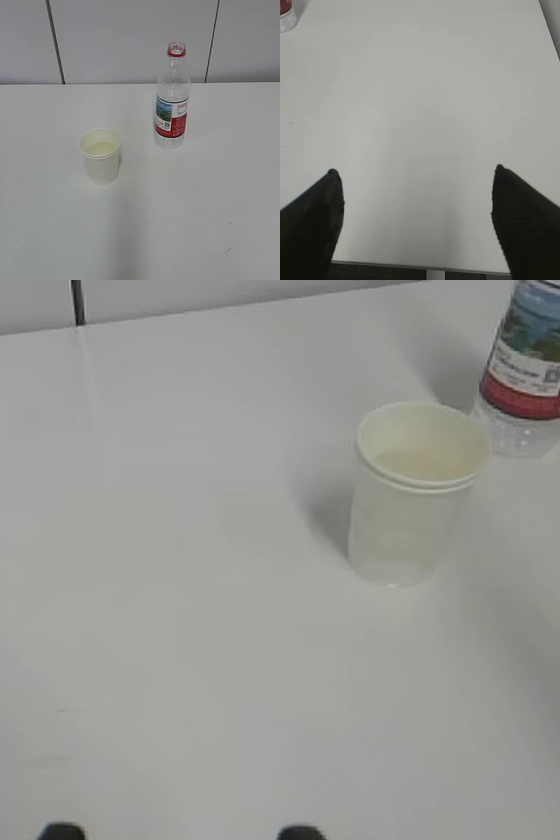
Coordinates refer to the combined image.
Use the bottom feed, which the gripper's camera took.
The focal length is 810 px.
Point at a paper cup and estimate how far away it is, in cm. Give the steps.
Location: (413, 490)
Endpoints: (362, 575), (441, 404)
Span in the image = √((441 - 362)² + (575 - 404)²) = 188 px
True span ≈ 10.3 cm
Distance from the camera = focal length · true span / span in the image = 810 · 10.3 / 188 = 44.4 cm
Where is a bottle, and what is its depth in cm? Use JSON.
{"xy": [549, 366], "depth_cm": 50.5}
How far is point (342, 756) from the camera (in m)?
0.40
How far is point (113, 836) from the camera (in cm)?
37.5
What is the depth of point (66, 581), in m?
0.48
